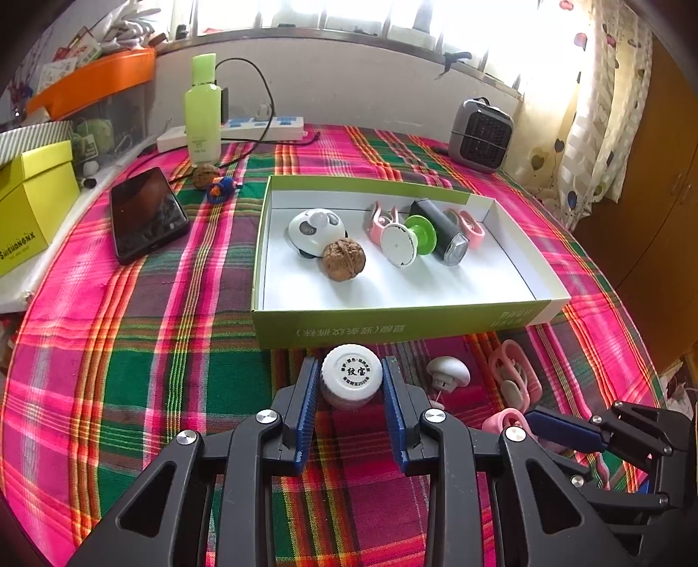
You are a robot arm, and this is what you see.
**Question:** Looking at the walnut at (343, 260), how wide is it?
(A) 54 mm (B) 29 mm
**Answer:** B

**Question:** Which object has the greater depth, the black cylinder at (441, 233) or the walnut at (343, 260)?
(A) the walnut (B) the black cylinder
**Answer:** B

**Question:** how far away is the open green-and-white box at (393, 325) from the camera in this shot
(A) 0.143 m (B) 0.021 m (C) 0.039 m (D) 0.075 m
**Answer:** A

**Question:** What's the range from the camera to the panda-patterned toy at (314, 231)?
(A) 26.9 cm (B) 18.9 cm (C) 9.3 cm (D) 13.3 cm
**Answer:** B

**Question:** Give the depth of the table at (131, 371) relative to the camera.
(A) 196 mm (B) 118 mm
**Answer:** B

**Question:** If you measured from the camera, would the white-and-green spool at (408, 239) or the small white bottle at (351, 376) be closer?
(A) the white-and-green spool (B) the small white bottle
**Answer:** B

